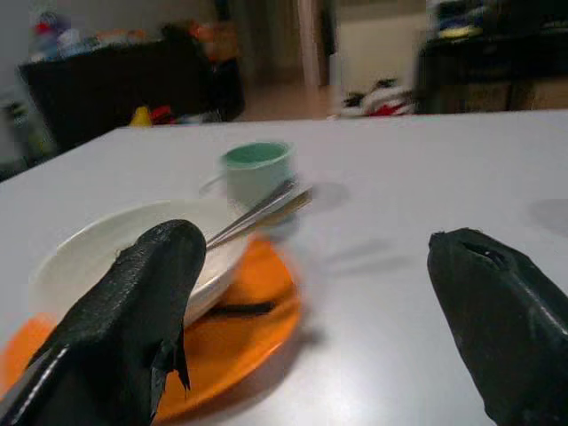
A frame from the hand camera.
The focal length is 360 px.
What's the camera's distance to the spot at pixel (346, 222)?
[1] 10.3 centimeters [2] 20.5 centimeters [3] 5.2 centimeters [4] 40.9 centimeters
4
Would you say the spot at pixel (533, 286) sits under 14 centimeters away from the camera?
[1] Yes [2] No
1
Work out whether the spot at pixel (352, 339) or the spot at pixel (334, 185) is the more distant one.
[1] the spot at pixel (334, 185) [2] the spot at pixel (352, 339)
1
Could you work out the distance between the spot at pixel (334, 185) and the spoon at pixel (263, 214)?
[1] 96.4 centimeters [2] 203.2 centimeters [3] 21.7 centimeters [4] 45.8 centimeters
3
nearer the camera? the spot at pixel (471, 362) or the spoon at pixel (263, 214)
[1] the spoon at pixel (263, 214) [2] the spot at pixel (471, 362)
2
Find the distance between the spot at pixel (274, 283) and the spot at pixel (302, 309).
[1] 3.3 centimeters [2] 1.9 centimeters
1
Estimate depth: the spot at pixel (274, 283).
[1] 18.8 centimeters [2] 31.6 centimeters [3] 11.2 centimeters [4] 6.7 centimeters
2
